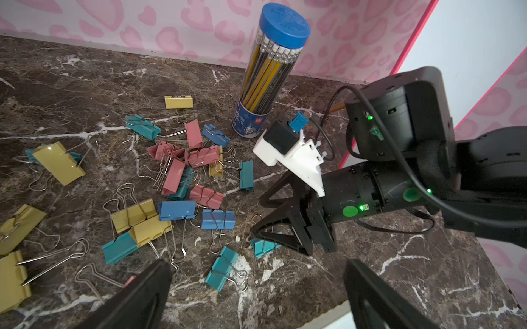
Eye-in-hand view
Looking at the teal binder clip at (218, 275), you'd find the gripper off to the right in this shot.
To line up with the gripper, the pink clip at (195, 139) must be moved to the right in this image.
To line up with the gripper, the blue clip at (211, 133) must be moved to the right in this image.
